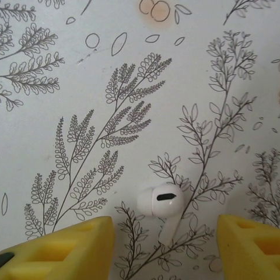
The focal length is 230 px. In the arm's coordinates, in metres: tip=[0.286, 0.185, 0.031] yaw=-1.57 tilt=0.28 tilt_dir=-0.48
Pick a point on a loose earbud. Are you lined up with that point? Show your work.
Loose earbud: pixel (161, 202)
Where the gripper would land: (160, 207)
Gap right in the image ≈ 0.000 m
Gap up in the image ≈ 0.002 m
Image right, in the arm's axes = (cos(yaw), sin(yaw)) = (cos(-1.57), sin(-1.57)) = (0.001, -1.000)
Image up, in the arm's axes = (-sin(yaw), cos(yaw)) = (1.000, 0.001)
Move = gap right × image right + gap up × image up = 0.000 × (0.001, -1.000) + 0.002 × (1.000, 0.001) = (0.002, 0.000) m
Target = tip + move = (0.286, 0.185) + (0.002, 0.000) = (0.288, 0.185) m
Distance to move = √(0.002² + 0.000²) = 0.002 m
Lined up (within 0.02 m)? 0.002 < 0.02, so yes
